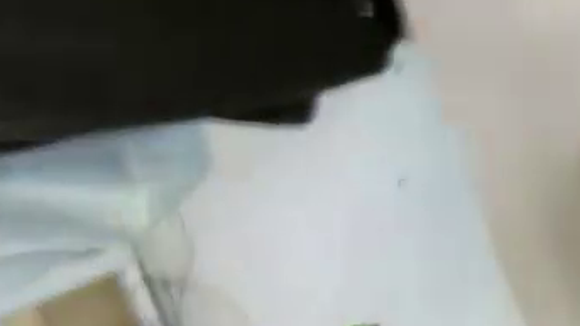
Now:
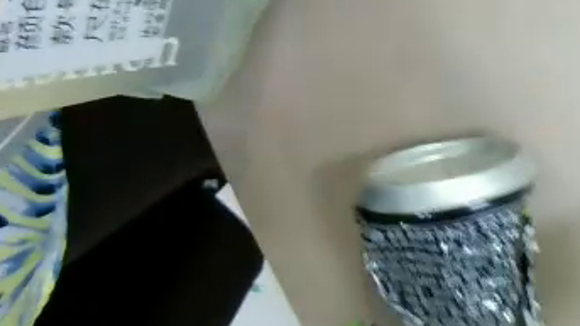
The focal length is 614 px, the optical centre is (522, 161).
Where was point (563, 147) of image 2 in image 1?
out of view
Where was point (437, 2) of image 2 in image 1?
out of view
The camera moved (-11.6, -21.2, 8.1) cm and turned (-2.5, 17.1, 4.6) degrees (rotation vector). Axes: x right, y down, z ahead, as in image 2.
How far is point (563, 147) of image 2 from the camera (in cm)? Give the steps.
Same point in image 1: out of view, so can't triangulate
Estimated depth ~ 19.9 cm
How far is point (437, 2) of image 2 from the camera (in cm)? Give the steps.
Same point in image 1: out of view, so can't triangulate
Estimated depth ~ 18.5 cm
